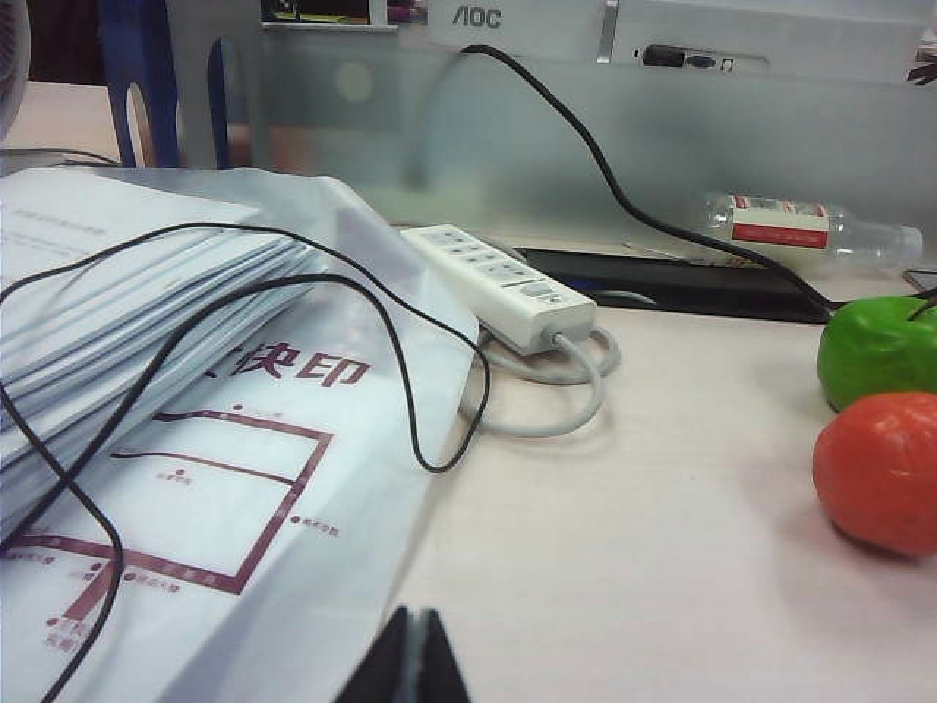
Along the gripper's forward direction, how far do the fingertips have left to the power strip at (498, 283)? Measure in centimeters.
36.6 cm

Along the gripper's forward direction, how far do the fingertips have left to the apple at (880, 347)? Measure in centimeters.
27.3 cm

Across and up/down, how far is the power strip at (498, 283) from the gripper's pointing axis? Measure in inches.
0.7 in right, then 4.1 in down

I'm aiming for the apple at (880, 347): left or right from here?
Right

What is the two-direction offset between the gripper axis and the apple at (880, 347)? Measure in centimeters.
23.4 cm right, then 10.3 cm down

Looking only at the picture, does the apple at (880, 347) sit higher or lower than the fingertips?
Higher

